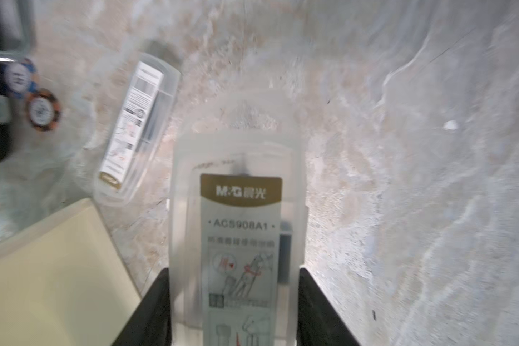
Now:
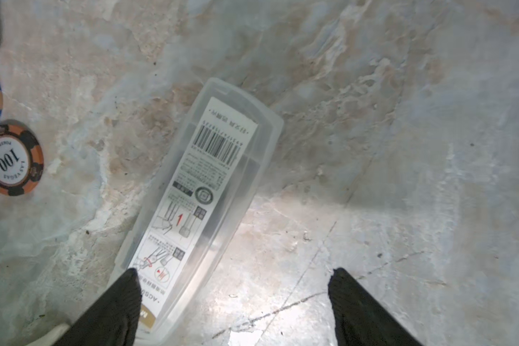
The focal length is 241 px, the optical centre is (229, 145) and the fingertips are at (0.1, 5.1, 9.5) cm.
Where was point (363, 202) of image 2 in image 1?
[229, 116]
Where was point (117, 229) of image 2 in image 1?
[102, 145]
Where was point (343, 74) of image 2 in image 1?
[212, 46]
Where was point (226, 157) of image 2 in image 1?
[149, 91]
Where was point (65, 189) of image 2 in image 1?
[72, 125]
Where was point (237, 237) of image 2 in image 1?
[166, 143]
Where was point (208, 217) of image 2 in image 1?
[143, 125]
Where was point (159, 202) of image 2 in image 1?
[118, 120]
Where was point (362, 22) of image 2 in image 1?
[220, 18]
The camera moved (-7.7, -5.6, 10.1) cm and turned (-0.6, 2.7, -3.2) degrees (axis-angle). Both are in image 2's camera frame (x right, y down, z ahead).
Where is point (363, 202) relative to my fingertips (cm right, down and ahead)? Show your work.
In image 1: (229, 116)
Lens distortion: small
Corrected for the turn = (229, 116) rotated by (0.6, -2.7, 3.2) degrees = (219, 113)
Disparity in x = 219 - 363 = -144 px
Pixels from centre = 219 - 229 = -10 px
Depth = (focal length * move right - pixels from centre * move ahead) / disparity = (241 * (-7.7) - (-10) * 10.1) / (-144) = (-1855.7 - (-101)) / (-144) = -1754.7 / (-144) = 12.2 cm
Right of the camera ≈ 6.8 cm
Down from the camera ≈ 2.7 cm
Offset = (right, down, depth) - fingertips = (6.8, 2.7, 12.2) - (0.1, 5.1, 9.5) = (6.7, -2.4, 2.7) cm
Between the fingers? no
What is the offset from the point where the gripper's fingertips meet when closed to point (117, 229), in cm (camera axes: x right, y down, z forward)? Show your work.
In image 1: (102, 145)
Lens distortion: small
Corrected for the turn = (102, 145) rotated by (0.6, -2.7, 3.2) degrees = (87, 135)
Disparity in y = 135 - 229 = -94 px
Pixels from centre = 135 - 145 = -10 px
Depth = (focal length * move down - pixels from centre * move ahead) / disparity = (241 * (-5.6) - (-10) * 10.1) / (-94) = (-1349.6 - (-101)) / (-94) = -1248.6 / (-94) = 13.3 cm
Right of the camera ≈ -6.2 cm
Down from the camera ≈ 4.3 cm
Offset = (right, down, depth) - fingertips = (-6.2, 4.3, 13.3) - (0.1, 5.1, 9.5) = (-6.3, -0.8, 3.8) cm
Between the fingers? no
